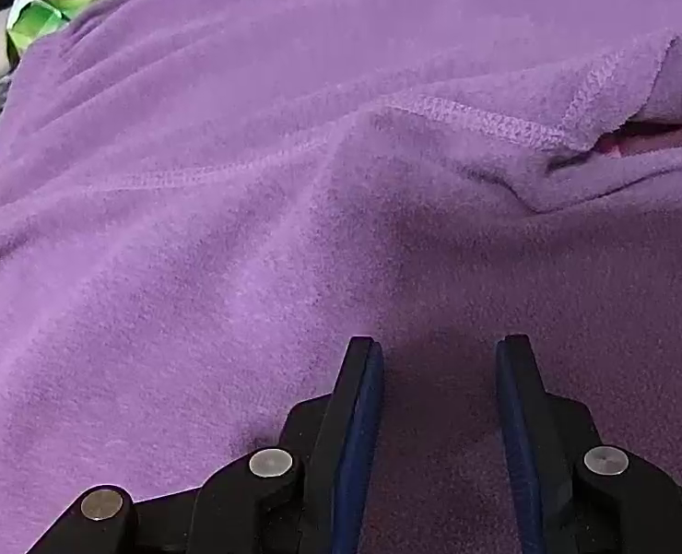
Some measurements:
### How far are the surface at (224,59) and the surface at (604,152) from each other? Answer in a sentence.
The vector from the surface at (224,59) to the surface at (604,152) has a length of 15.4 centimeters.

### How far does the camera sit from the surface at (224,59)? Answer in a sentence.
The camera sees the surface at (224,59) at a depth of 21.8 centimeters.

### which is nearer, the surface at (341,25) or the surface at (505,400)
Answer in a sentence.
Out of the surface at (341,25) and the surface at (505,400), closest to the camera is the surface at (505,400).

### How far does the surface at (341,25) sit from the surface at (526,466)? Answer in a sentence.
The segment joining the surface at (526,466) and the surface at (341,25) has a length of 18.5 centimeters.

### Please tell me the depth of the surface at (604,152) as seen from the camera. Answer in a sentence.
Relative to the camera, the surface at (604,152) sits at a depth of 13.7 centimeters.

### Could you estimate how far the surface at (272,535) is from the camera? Answer in a sentence.
The photo places the surface at (272,535) at a depth of 7.5 centimeters.

### Can you tell how far the surface at (546,543) is from the camera? Answer in a sentence.
The surface at (546,543) appears at a camera distance of 6.8 centimeters.

### how far is it the surface at (505,400) to the surface at (546,543)
Answer in a sentence.
The Euclidean distance from the surface at (505,400) to the surface at (546,543) measures 3.6 centimeters.

